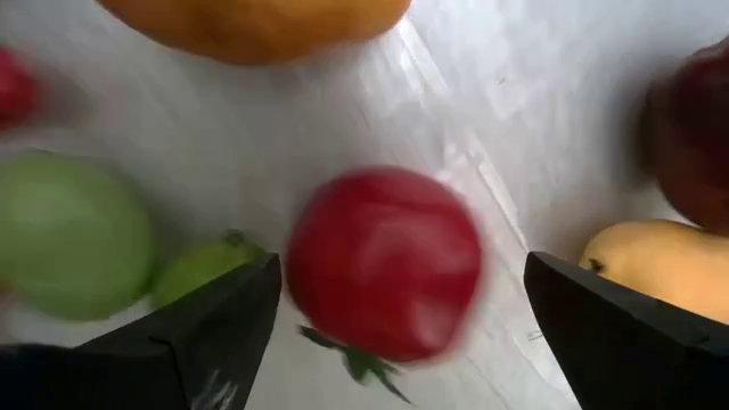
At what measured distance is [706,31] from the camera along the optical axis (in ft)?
0.526

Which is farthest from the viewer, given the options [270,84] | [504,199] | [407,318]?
[504,199]

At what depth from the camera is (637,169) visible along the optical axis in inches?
7.09

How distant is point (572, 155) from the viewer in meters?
0.172

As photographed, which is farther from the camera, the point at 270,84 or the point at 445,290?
the point at 270,84

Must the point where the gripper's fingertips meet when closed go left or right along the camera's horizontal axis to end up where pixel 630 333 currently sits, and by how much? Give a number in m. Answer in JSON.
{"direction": "right", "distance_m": 0.039}

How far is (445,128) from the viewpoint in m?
0.159

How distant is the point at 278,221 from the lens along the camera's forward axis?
0.163 meters

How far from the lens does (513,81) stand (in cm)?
15.6

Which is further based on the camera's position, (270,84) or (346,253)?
(270,84)

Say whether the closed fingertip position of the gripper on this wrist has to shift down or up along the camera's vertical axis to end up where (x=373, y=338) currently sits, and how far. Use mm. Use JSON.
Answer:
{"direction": "down", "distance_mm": 22}

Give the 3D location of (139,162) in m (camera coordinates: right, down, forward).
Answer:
(-0.090, -0.018, 0.145)

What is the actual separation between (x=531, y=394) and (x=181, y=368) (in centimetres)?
23.2

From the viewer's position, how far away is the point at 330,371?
0.197 m

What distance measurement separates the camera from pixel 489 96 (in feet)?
0.514

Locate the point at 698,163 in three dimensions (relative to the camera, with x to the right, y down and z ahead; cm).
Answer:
(13.0, -1.7, 14.2)

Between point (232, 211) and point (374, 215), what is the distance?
0.076 metres

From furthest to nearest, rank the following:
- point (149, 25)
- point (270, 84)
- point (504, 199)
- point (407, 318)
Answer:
1. point (504, 199)
2. point (270, 84)
3. point (407, 318)
4. point (149, 25)

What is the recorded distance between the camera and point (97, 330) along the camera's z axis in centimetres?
16.4

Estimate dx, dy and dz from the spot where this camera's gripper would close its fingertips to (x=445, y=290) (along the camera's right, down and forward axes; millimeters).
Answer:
(13, 7, 0)

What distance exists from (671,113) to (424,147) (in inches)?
3.91

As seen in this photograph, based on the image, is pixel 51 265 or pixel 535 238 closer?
pixel 51 265

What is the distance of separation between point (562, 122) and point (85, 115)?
196 millimetres

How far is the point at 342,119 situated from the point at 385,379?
14.5cm

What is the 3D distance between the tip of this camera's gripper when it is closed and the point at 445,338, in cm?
2.7

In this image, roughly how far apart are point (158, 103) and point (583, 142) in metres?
0.184

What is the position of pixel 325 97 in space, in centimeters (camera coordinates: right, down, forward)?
(-1.6, -4.4, 14.7)
